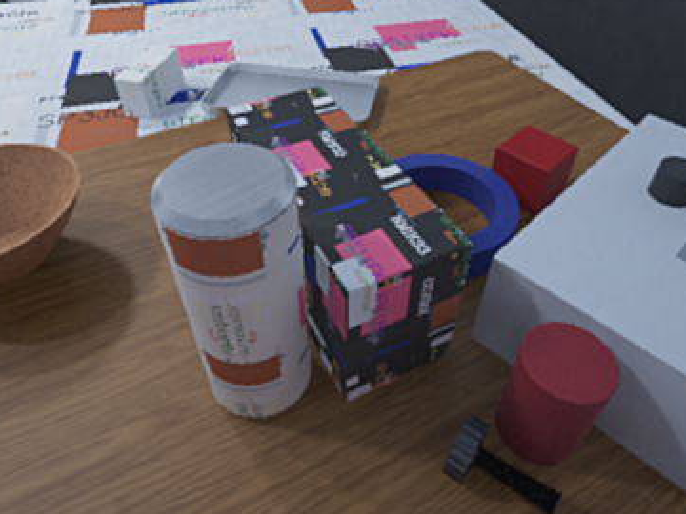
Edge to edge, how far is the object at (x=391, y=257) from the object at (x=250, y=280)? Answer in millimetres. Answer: 6 millimeters.
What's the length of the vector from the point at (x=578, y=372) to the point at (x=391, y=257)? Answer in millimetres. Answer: 90 millimeters.
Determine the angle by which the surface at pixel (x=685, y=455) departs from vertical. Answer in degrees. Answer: 0°.
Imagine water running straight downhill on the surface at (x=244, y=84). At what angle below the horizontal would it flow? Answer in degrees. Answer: 0°.
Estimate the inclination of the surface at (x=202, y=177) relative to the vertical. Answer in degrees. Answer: 90°.
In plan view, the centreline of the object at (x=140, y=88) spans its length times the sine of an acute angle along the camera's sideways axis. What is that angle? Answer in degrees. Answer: 13°.
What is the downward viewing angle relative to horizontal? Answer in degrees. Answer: 47°.
